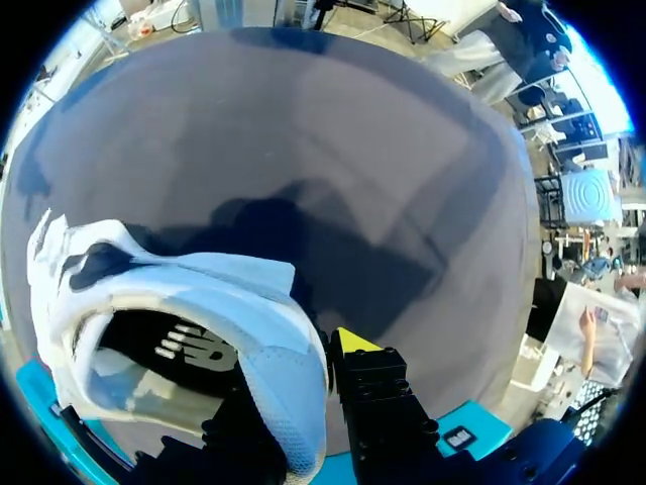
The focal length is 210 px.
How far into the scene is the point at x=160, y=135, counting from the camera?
Close to 6.3 inches.

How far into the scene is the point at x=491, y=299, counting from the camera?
Close to 10.7 inches.

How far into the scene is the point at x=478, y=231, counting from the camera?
Close to 10.1 inches.

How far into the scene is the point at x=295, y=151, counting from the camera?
Close to 7.6 inches.

